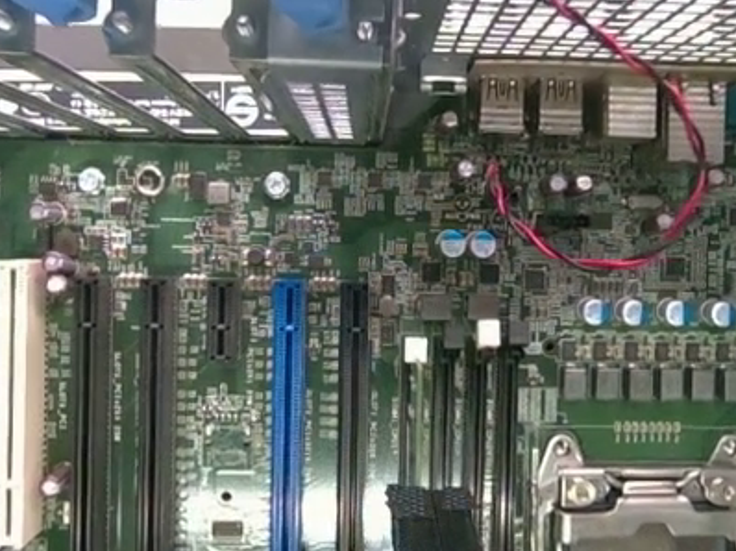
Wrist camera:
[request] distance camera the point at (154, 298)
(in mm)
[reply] 226 millimetres
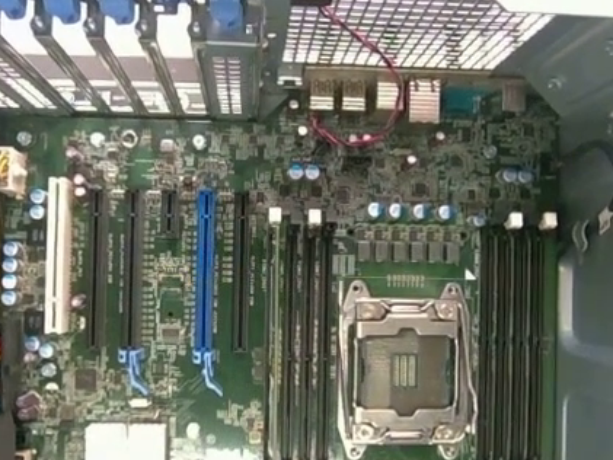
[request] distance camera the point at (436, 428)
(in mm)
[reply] 328 millimetres
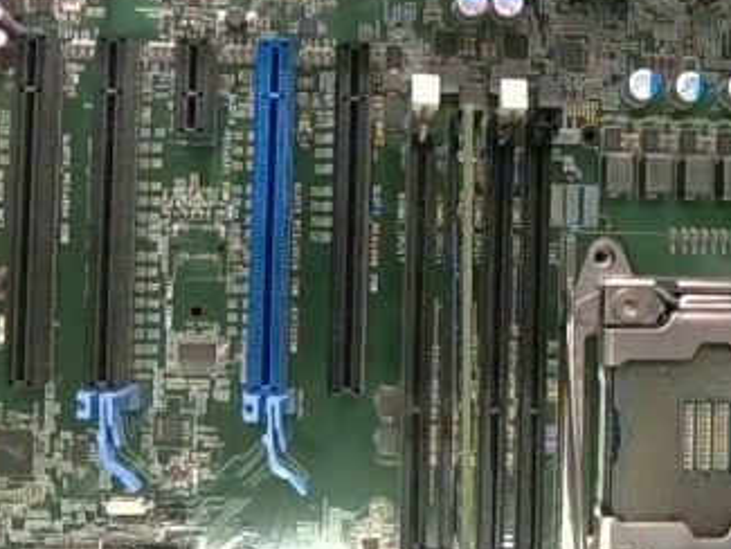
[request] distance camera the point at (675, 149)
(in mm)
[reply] 233 millimetres
